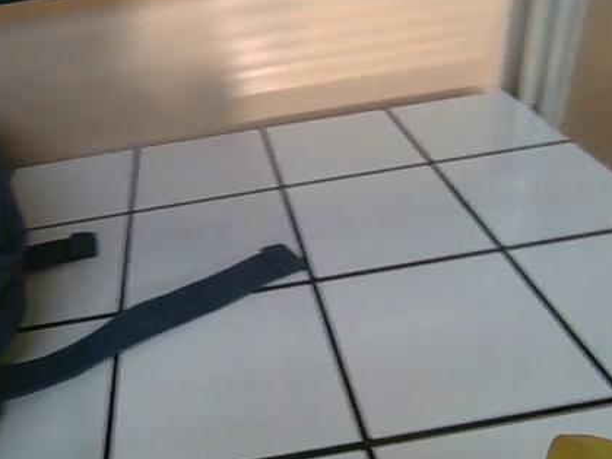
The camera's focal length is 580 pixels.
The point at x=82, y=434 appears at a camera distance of 22.4 cm.
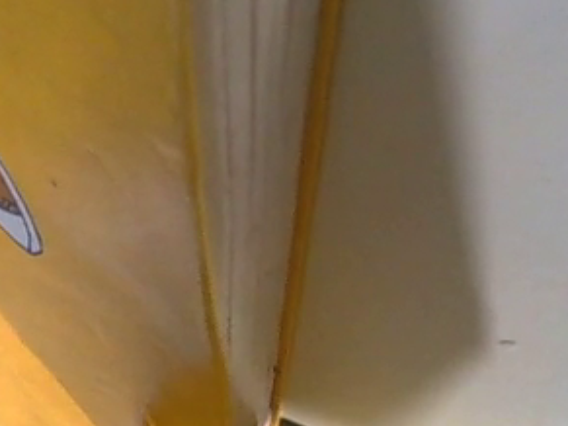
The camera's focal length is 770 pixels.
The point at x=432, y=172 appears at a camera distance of 6.2 cm.
